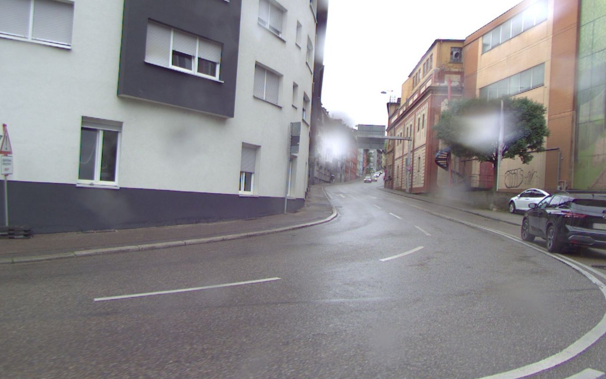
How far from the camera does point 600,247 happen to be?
13302 millimetres

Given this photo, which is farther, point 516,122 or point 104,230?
point 516,122

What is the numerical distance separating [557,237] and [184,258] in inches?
434

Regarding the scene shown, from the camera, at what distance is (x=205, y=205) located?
15.3 meters

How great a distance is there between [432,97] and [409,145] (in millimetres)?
9030

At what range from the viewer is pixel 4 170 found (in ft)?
35.5

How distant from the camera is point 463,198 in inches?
1402

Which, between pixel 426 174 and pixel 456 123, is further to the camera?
pixel 426 174

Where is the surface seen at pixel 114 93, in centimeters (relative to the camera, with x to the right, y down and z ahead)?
(-587, -286, 1285)

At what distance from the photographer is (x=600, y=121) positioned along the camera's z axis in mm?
30952

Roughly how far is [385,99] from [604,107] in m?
48.4

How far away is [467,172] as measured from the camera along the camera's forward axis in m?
46.0

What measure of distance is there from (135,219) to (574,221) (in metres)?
12.3

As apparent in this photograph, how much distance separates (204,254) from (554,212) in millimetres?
10778

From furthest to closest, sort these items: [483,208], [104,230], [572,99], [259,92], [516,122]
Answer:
[572,99] → [516,122] → [483,208] → [259,92] → [104,230]

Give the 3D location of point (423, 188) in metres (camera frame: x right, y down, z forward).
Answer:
(13.00, -0.08, 48.25)

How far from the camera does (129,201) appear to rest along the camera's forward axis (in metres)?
13.3

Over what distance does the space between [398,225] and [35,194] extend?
1201 centimetres

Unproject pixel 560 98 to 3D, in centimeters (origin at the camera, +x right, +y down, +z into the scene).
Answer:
(1927, -659, 3412)

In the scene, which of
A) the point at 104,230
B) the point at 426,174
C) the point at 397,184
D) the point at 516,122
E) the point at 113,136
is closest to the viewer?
the point at 104,230

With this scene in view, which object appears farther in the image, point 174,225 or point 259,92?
point 259,92

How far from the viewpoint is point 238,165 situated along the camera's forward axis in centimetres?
1673

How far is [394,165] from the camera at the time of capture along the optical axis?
6715 cm
